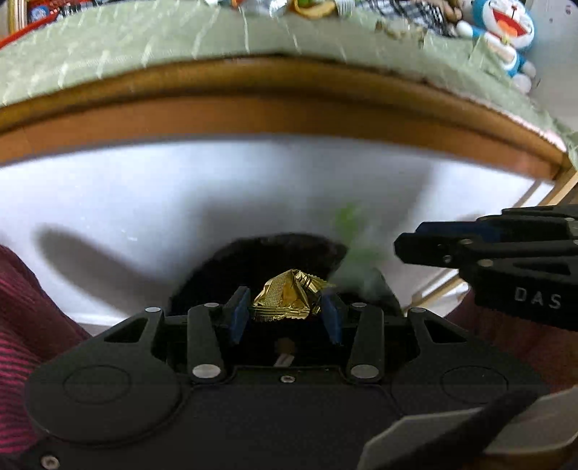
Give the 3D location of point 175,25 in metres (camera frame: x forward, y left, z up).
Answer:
(0.158, 0.090, 0.163)

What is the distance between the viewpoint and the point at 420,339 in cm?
7.0

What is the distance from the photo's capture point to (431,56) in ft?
0.747

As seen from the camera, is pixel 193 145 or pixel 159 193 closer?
pixel 193 145

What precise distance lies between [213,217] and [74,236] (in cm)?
20.4

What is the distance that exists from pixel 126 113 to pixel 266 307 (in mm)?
163

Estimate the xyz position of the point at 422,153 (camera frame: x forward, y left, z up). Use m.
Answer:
(0.265, -0.151, 0.082)

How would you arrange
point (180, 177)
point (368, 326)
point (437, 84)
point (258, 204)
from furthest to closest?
point (258, 204)
point (180, 177)
point (437, 84)
point (368, 326)

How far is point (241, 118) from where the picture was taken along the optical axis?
0.182 metres

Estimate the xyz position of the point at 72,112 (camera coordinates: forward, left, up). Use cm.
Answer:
(13.7, 15.7, 8.5)

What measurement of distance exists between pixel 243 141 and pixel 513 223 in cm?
21.9

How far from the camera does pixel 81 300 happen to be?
0.425 metres

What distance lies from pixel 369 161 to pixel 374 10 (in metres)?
0.558

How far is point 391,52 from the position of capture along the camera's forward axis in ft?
0.545

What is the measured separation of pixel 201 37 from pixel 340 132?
12.8cm

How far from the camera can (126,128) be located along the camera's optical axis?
16.8 centimetres

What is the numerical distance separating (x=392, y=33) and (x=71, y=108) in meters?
0.368

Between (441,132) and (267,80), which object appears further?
(441,132)

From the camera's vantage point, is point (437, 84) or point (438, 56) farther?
point (438, 56)

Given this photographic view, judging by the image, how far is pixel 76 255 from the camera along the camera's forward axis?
0.312 meters

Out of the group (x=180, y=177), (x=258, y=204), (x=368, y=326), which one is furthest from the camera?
(x=258, y=204)

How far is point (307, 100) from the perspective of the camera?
17.2cm

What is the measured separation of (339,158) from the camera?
0.847 ft
